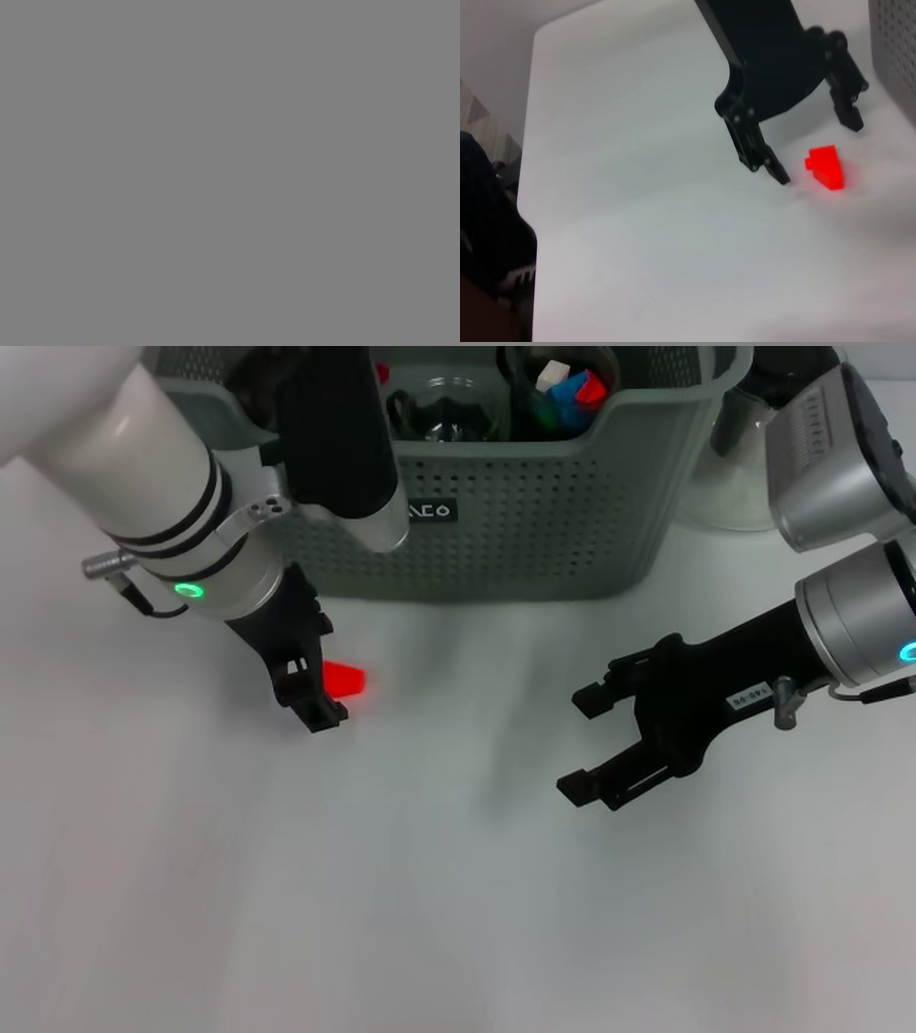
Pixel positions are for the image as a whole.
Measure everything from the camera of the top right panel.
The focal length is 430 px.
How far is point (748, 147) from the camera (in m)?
0.30
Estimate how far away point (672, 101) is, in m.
0.45
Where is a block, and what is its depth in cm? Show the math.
Pixel: (827, 167)
Edges: (819, 147), (829, 189)
Size in the image = √((829 - 819)² + (189 - 147)²) = 43 px
Real size ≈ 3.3 cm
Depth = focal length × real size / size in the image = 430 × 3.3 / 43 = 33.0 cm
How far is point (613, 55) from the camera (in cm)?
55.1
